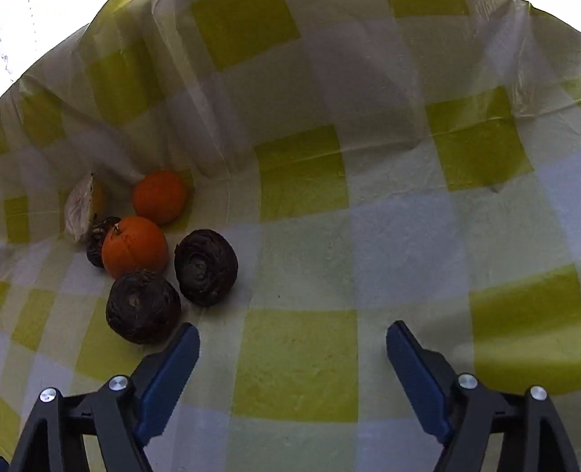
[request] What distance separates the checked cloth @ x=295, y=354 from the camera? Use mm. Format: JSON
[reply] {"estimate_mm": 122}
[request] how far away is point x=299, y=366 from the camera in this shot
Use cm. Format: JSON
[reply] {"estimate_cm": 12}
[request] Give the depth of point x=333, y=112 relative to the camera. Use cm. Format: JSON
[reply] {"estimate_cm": 15}
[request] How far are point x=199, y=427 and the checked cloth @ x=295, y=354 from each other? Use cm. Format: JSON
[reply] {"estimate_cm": 6}
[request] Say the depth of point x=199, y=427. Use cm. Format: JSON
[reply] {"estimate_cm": 10}
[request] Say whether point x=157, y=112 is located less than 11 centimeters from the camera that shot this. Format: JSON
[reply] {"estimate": false}
